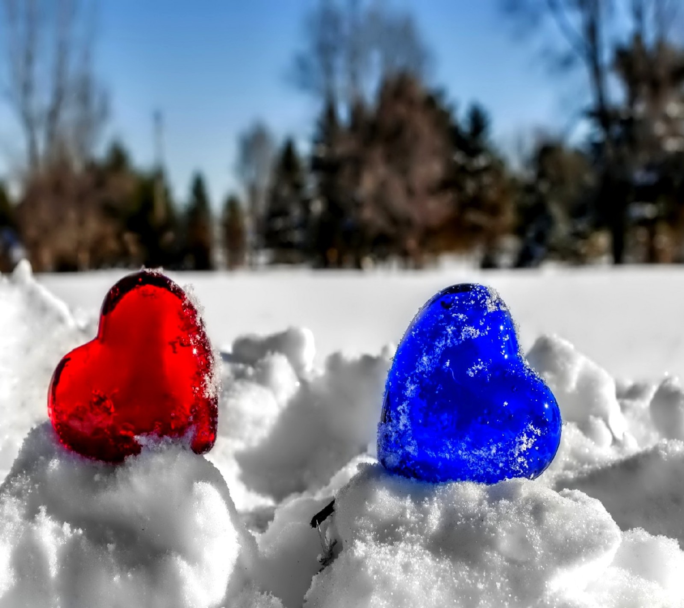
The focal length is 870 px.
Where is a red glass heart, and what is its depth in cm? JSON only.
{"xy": [137, 374], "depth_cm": 30.0}
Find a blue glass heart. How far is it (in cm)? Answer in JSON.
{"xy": [465, 396], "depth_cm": 29.6}
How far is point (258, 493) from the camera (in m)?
0.376
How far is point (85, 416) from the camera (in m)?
0.293
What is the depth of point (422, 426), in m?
0.296
